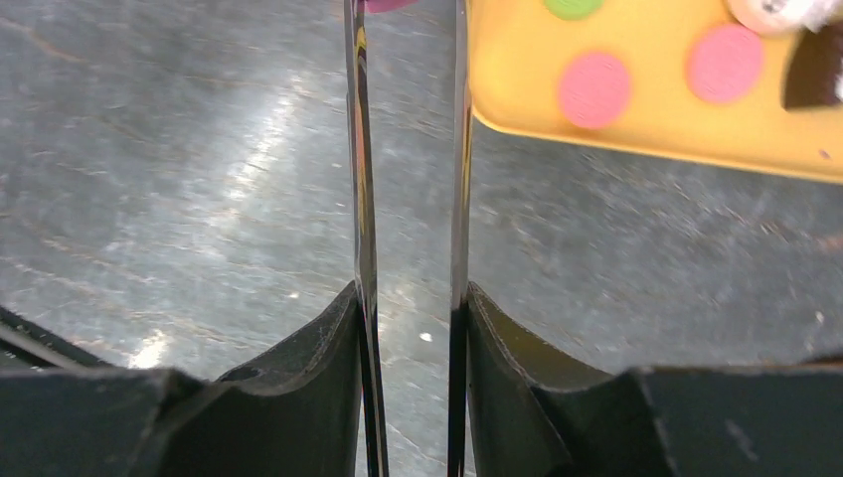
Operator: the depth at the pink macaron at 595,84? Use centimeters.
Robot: ~26.0 centimeters.
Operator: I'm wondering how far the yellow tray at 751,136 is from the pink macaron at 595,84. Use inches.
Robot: ~4.4 inches.
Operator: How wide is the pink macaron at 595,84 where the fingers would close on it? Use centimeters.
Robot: ~4.5 centimeters.
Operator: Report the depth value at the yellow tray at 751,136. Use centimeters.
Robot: ~27.5 centimeters.
